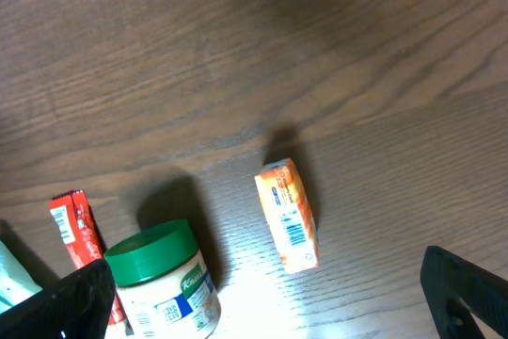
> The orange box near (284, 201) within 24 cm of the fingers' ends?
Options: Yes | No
Yes
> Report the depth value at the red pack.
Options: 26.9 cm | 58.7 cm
26.9 cm
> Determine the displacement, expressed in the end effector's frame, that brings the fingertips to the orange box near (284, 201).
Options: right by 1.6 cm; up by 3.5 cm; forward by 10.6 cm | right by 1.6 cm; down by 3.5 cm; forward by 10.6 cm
right by 1.6 cm; down by 3.5 cm; forward by 10.6 cm
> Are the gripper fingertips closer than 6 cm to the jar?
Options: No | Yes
No
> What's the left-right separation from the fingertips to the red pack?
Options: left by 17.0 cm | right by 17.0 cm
left by 17.0 cm
